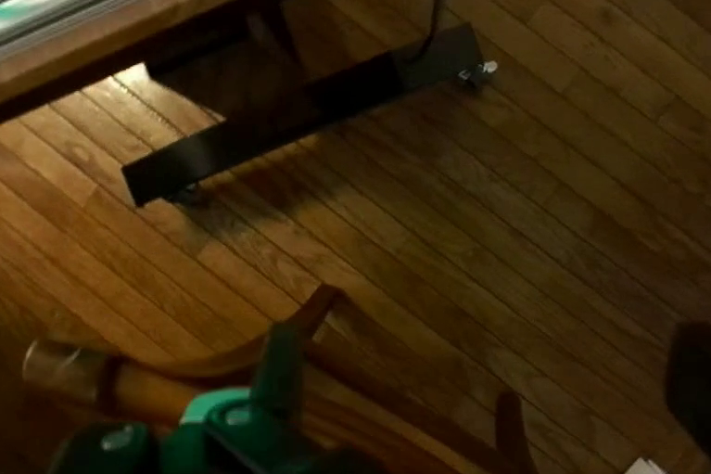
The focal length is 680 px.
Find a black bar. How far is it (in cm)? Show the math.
Pixel: (382, 78)
Edge pixels: (129, 187), (476, 40)
Span in the image = sqrt((476 - 129)**2 + (187 - 40)**2) = 377 px
True span ~ 63.7 cm
Distance from the camera = focal length * true span / span in the image = 680 * 63.7 / 377 = 114.9 cm
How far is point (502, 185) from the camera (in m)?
1.250
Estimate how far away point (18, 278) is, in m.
1.334
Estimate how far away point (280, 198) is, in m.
1.275
